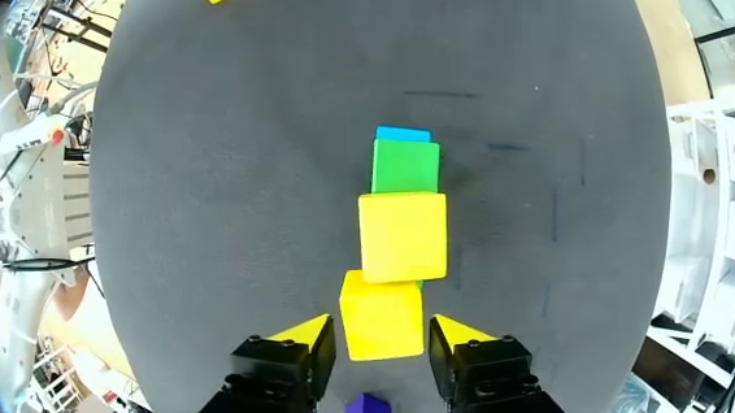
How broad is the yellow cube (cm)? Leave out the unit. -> 3.0
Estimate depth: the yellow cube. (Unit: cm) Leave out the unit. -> 9.6
